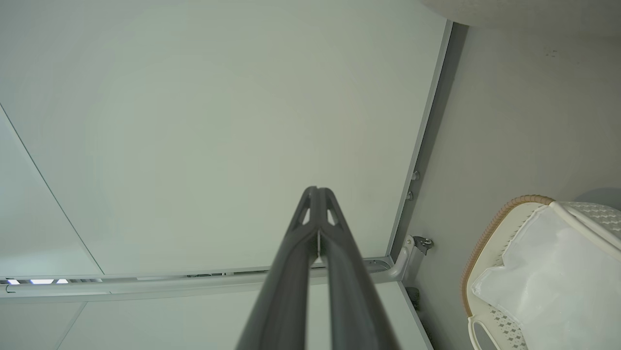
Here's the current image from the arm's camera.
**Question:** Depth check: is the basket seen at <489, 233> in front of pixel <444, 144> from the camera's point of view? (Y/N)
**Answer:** Y

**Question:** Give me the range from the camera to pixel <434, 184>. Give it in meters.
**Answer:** 0.801

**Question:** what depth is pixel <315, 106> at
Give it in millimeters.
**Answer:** 675

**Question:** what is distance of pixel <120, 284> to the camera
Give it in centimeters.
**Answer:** 87.4

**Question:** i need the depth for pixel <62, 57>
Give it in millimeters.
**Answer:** 556

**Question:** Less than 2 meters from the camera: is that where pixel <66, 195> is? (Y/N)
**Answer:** Y

